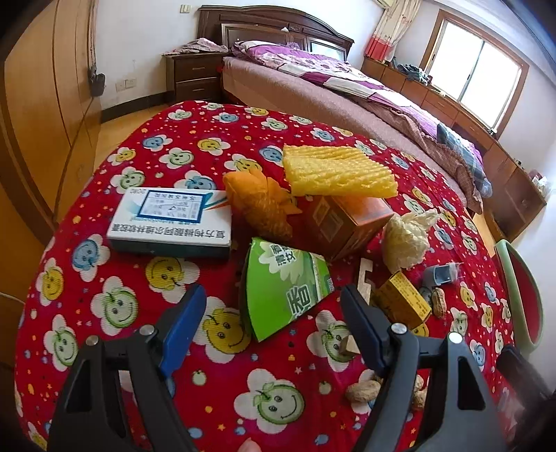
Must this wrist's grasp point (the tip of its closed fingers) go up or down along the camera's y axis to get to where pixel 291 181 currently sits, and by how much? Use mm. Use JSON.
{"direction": "up", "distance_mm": 62}

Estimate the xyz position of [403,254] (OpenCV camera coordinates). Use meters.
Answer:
(0.091, 0.018, 0.132)

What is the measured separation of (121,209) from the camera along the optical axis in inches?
4.93

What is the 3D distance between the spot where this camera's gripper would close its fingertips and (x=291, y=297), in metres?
0.017

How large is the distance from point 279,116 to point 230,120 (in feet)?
0.271

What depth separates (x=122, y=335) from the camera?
0.313 feet

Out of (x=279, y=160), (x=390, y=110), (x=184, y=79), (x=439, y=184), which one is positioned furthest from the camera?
(x=184, y=79)

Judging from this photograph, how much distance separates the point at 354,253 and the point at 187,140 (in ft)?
0.735

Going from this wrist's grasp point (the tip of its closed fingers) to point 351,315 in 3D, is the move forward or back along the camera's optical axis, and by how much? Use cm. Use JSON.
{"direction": "back", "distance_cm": 3.6}

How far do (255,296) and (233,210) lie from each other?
0.067 metres

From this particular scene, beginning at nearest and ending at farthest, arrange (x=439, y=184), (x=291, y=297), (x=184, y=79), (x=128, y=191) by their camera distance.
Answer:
(x=291, y=297), (x=128, y=191), (x=439, y=184), (x=184, y=79)

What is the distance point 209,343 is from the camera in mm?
107

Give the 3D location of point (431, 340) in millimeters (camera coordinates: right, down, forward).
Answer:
(65, 46, 63)

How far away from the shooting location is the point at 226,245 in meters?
0.130

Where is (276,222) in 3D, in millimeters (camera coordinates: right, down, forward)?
(1, -5, 142)

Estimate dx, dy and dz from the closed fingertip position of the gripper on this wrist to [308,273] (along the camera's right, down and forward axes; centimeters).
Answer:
(2.0, -0.8, -0.4)

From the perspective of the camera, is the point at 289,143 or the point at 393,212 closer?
the point at 393,212

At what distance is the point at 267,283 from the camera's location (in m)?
0.110

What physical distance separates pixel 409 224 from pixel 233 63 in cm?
171.0

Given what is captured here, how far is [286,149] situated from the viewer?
6.67 inches

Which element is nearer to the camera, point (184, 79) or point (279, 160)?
point (279, 160)

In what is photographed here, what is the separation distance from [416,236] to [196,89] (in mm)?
1828

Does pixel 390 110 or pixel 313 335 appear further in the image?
pixel 390 110

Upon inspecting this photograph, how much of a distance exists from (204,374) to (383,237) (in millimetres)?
161

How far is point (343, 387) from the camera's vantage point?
101 mm

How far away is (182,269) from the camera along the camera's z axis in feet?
0.434

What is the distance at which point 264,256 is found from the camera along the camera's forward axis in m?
0.112
